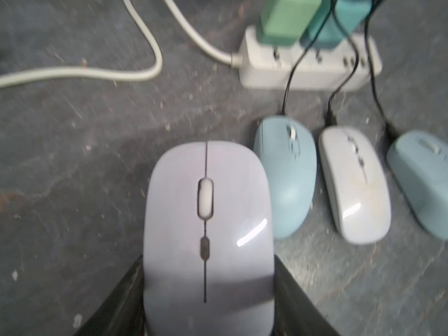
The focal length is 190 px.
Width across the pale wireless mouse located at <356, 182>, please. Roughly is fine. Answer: 6 cm
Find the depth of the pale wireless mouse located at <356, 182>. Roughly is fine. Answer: 18 cm
